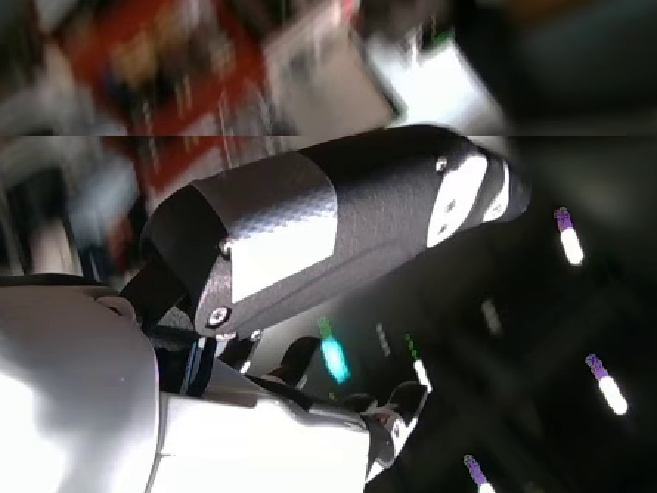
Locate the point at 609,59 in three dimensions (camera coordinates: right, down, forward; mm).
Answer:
(1874, -1252, 3882)

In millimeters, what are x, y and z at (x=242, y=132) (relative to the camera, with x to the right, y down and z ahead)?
(-268, -358, 1786)

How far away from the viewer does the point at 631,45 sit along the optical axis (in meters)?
3.67

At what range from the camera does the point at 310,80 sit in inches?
79.64

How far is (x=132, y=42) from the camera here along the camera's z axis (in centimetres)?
147.4

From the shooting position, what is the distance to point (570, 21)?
13.418 ft

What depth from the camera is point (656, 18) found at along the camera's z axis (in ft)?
11.24

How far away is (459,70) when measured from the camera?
16.899ft

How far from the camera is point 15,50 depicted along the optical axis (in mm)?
1483

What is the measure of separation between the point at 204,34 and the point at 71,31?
358 millimetres

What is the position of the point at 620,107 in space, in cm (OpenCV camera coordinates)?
(196.5, -94.3, 393.1)

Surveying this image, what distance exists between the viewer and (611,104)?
4.01 meters

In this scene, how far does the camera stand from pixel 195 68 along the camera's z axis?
64.82 inches
